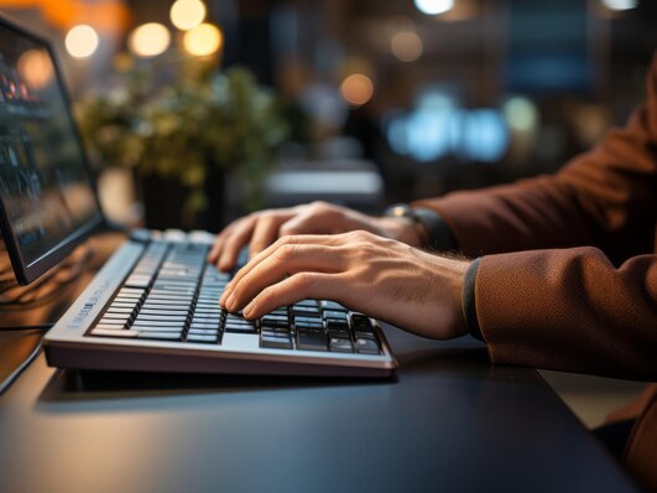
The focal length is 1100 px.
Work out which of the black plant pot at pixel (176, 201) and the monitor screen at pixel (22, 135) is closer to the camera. The monitor screen.
